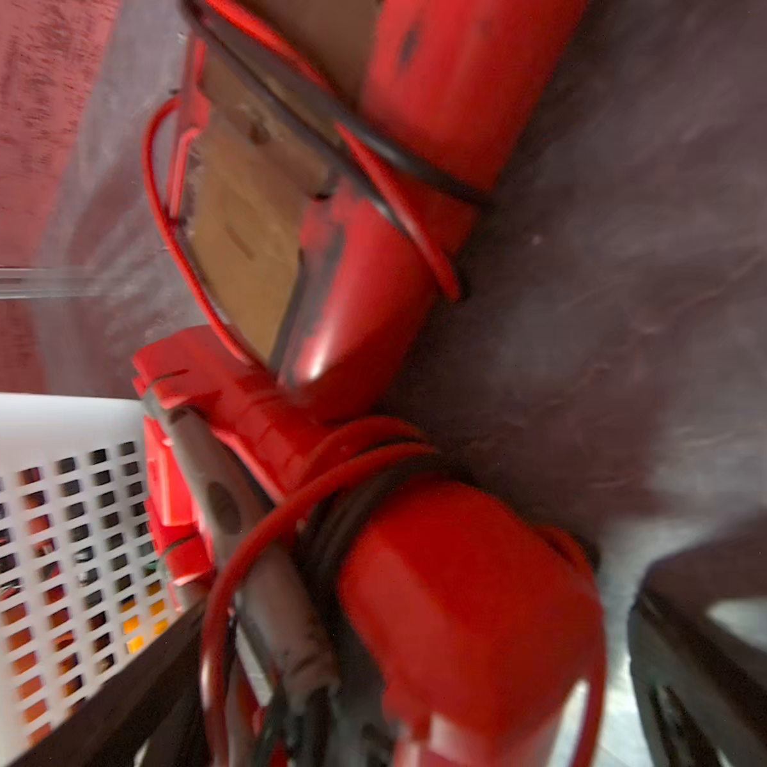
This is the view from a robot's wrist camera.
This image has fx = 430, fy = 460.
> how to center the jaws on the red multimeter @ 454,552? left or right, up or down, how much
right: 0.005 meters, then up: 0.026 meters
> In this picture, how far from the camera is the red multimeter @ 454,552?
0.078 meters
